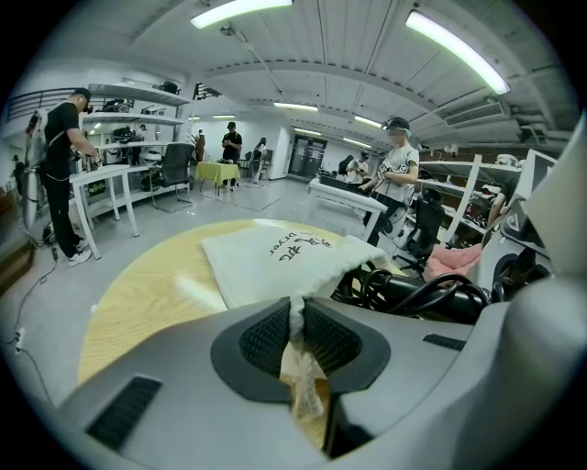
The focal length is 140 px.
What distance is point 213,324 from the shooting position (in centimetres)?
6.1

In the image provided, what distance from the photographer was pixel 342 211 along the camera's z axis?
132.6 centimetres

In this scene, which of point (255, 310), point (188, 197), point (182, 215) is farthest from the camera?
point (188, 197)

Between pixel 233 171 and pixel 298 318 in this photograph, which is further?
pixel 233 171

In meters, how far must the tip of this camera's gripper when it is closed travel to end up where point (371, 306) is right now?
0.076

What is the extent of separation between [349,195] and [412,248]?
4.725ft

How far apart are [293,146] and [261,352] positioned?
20.264ft

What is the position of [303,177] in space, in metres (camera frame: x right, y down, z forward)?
(0.352, -2.199, 5.458)

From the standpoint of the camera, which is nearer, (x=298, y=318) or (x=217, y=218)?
(x=298, y=318)

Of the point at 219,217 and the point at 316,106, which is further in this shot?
the point at 316,106

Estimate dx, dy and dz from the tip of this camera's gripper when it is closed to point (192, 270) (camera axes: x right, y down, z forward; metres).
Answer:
(-0.164, 0.007, 0.070)

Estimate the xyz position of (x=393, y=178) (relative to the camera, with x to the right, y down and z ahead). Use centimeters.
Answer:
(93.2, -49.4, 109.2)

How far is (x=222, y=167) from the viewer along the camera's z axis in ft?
8.533

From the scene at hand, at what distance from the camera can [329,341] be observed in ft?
0.239

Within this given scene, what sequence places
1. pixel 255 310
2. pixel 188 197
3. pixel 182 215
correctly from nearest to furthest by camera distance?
pixel 255 310, pixel 182 215, pixel 188 197

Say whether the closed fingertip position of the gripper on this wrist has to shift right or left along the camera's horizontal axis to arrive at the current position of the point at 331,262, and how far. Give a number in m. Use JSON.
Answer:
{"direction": "right", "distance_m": 0.024}

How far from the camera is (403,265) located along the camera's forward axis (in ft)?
6.112

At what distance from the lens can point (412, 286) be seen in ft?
0.348

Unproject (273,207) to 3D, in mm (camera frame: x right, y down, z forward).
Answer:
(-438, -512, 2880)

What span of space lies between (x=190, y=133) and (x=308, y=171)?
422.7 cm

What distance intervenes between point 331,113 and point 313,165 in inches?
83.16

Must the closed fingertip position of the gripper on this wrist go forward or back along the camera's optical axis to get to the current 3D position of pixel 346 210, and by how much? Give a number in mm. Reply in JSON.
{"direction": "forward", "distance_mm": 1271}

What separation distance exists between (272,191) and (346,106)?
330.9cm

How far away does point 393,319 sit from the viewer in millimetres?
59

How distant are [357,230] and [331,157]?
495.0cm

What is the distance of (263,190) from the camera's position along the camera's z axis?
3.910 m

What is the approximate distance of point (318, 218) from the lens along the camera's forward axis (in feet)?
3.623
